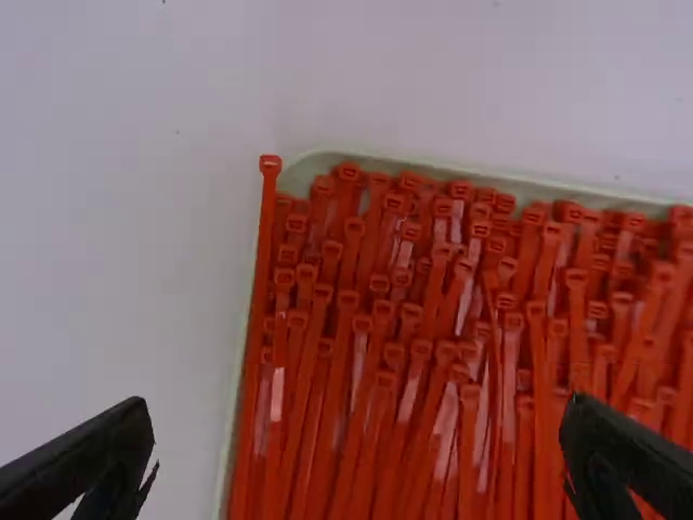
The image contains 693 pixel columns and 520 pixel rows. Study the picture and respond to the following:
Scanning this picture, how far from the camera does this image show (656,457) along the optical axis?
65mm

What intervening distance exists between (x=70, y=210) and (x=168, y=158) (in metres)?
0.053

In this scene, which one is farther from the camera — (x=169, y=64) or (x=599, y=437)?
(x=169, y=64)

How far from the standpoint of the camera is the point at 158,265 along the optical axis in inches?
7.96

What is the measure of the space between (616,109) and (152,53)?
22.8cm

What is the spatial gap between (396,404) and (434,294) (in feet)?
0.177

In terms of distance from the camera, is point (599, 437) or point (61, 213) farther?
point (61, 213)

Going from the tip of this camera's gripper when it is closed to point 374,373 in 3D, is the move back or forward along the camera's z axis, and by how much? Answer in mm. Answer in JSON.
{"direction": "forward", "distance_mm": 98}

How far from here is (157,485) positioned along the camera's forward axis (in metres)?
0.203

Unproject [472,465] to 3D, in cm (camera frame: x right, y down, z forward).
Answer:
(5.4, 9.3, 19.4)

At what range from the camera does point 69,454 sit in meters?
0.068

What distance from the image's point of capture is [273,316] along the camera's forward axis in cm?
19.2

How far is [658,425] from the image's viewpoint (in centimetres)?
19.4

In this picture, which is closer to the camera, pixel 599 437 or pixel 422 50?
pixel 599 437

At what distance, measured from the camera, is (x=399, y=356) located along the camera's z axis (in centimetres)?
19.0

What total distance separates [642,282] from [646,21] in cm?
12.9

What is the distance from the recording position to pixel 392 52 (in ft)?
0.670

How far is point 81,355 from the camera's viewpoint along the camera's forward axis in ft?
0.663

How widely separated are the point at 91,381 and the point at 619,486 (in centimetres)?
21.7

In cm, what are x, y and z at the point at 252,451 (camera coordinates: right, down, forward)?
(-4.7, 8.6, 19.4)

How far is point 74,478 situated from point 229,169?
15.7cm

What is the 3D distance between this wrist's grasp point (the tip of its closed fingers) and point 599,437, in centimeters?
4.8

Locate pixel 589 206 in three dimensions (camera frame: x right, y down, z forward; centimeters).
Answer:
(10.9, -2.7, 19.7)

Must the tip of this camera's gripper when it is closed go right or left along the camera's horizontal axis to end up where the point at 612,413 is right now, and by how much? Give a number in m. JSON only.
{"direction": "right", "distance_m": 0.048}

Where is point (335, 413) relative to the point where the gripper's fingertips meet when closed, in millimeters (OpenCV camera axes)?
(-10, 34, 99)
